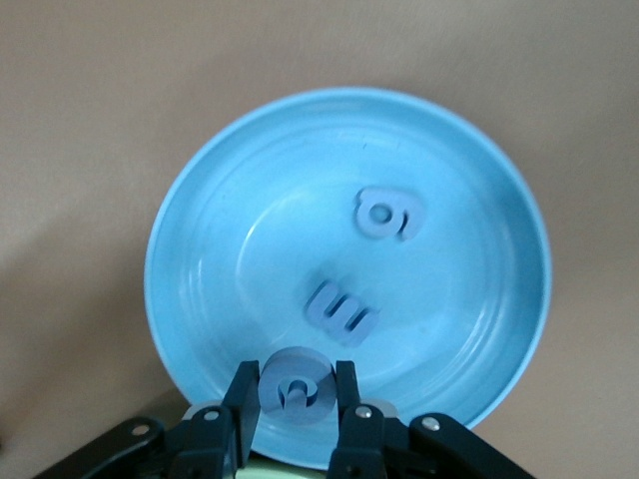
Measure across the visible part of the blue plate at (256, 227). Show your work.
True size: about 18.9 cm
Opposite edges: (151, 233), (550, 269)
Size in the image = sqrt((550 - 151)^2 + (269 - 233)^2) = 401 px
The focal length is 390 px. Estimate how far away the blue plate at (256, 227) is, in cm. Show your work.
Distance = focal length * true size / size in the image = 390 * 18.9 / 401 = 18.4 cm
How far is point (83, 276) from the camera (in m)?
0.214
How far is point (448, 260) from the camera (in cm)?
20.2
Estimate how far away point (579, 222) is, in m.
0.204
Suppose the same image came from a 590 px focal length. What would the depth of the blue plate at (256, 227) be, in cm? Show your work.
Distance = focal length * true size / size in the image = 590 * 18.9 / 401 = 27.8 cm
